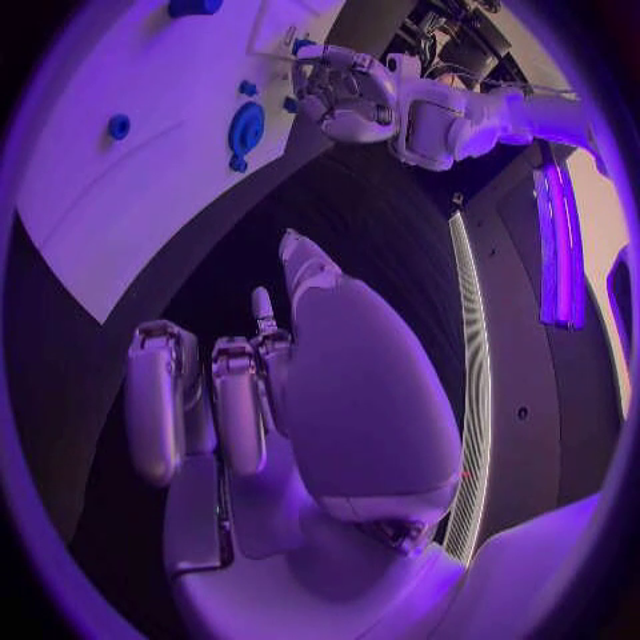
Estimate the real-world distance between the spot at pixel <388, 266> and the spot at pixel <327, 167>. Report lengths in inches.
approximately 29.9 in
Is the spot at pixel <431, 252> set back farther from the camera than the spot at pixel <328, 204>? True or false?
true
What distance separates the spot at pixel <183, 200> from the camera? Report lengths in inches.
approximately 6.4 in
In this picture, how far from the camera is the spot at pixel <339, 215>? Report lengths in inches.
approximately 40.8 in
